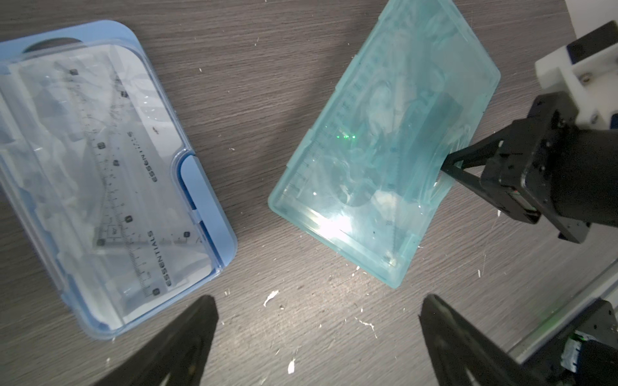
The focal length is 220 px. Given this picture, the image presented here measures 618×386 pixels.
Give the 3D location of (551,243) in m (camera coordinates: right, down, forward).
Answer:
(0.337, 0.074, 0.304)

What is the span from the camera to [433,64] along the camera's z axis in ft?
0.743

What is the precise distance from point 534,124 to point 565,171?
0.032 m

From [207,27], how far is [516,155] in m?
0.258

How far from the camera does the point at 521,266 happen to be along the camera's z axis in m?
0.284

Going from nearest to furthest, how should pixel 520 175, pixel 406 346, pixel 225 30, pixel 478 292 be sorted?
1. pixel 520 175
2. pixel 225 30
3. pixel 406 346
4. pixel 478 292

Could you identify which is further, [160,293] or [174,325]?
[160,293]

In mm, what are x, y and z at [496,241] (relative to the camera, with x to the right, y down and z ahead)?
(234, 65, 275)

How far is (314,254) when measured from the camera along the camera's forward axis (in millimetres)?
206

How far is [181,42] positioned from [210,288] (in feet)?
0.648

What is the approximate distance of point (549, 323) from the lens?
0.286m

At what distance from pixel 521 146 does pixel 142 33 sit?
0.960 feet

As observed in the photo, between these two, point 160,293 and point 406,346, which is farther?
point 406,346

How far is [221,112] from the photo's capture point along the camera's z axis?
19.2 centimetres

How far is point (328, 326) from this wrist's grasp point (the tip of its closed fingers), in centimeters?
13.0

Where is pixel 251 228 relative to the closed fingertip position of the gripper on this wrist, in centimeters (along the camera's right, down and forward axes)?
(-5.4, -1.7, 9.6)

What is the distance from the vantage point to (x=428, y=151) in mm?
224

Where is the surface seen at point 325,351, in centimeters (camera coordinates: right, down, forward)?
(1.3, 14.2, 20.0)

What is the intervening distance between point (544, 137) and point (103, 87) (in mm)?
290

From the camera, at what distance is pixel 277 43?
0.697ft

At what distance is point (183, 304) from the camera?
17.3 cm

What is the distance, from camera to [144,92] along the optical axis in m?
0.159

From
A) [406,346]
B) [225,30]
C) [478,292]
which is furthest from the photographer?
[478,292]

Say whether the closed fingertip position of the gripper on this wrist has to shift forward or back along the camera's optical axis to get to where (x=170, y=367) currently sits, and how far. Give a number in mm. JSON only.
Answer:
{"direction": "back", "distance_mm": 21}

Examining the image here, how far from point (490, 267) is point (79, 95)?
42.3cm

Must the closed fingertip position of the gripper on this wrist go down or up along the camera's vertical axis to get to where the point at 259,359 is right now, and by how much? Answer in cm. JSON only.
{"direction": "down", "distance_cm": 8.6}

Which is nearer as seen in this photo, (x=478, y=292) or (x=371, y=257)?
(x=371, y=257)
